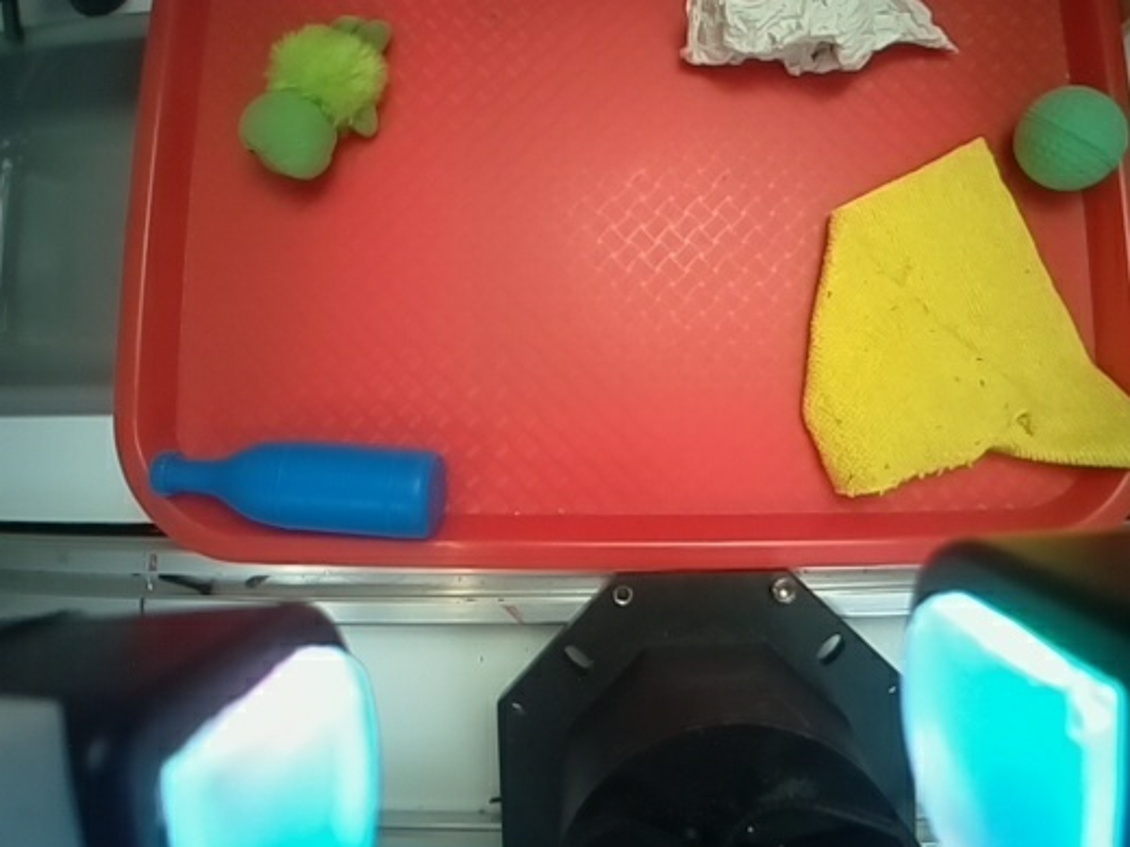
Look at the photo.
### To push the crumpled white paper wad out of the shot without it ever being centred, should the camera turn left or right? Return JSON.
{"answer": "left"}

### Would the NumPy slice img[:, img.shape[1] // 2:] include the yellow terry cloth at column 942, row 337? Return JSON.
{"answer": "yes"}

